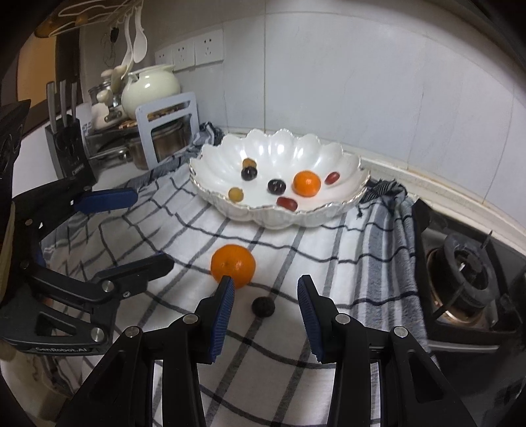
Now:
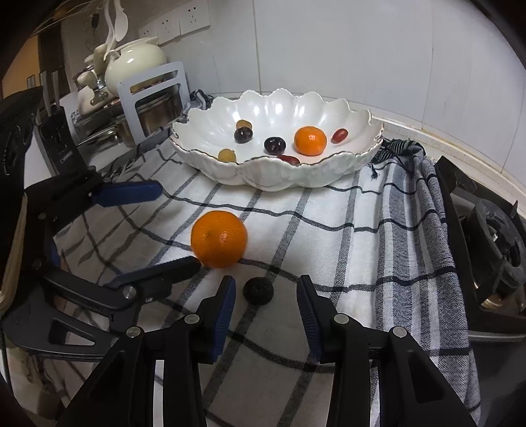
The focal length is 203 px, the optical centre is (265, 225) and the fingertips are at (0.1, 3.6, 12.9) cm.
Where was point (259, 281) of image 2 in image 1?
[263, 299]
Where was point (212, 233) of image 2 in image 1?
[229, 262]
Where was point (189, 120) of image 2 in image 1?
[202, 156]
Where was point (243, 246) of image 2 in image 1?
[252, 273]
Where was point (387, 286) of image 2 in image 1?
[361, 305]
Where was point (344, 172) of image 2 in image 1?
[333, 215]
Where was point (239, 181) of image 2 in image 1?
[248, 219]
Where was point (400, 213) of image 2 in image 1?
[378, 248]
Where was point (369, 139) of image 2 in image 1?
[356, 184]
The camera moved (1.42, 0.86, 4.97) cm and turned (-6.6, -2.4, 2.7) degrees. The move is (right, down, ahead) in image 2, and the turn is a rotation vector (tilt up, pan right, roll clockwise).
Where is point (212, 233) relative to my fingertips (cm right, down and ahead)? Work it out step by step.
Match in image 1: (229, 262)
Lens distortion: small
With the camera's turn undone = (229, 262) rotated by (6.6, 2.4, -2.7) degrees = (239, 239)
Parallax in x = 239 − 212 = 27 px
Pixels from centre = 239 − 265 = -26 px
Depth = (focal length × move right − pixels from centre × move ahead) ÷ parallax = (203 × 1.42 − (-26) × 4.97) ÷ 27 = (288.26 − (-129.22)) ÷ 27 = 417.48 ÷ 27 = 15.5 cm
Right of the camera = (x − centre x) × depth ÷ focal length = (212 − 265) × 15.5 ÷ 203 = -4.0 cm
Down from the camera = (y − centre y) × depth ÷ focal length = (233 − 225) × 15.5 ÷ 203 = 0.6 cm
Offset = (right, down, depth) − fingertips = (-4.0, 0.6, 15.5) − (0.1, 3.6, 12.9) = (-4.1, -3.0, 2.6) cm
If I closed now, would that point be between the fingertips? no
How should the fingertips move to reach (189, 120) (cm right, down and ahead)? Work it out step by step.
Match in image 1: (202, 156)
Lens distortion: too large to triangulate
Depth ≈ 26.1 cm
Right of the camera ≈ -11.6 cm
Down from the camera ≈ -15.9 cm
Offset = (right, down, depth) − fingertips = (-11.6, -15.9, 26.1) − (0.1, 3.6, 12.9) = (-11.7, -19.5, 13.2) cm
If I closed now, would that point be between the fingertips? no
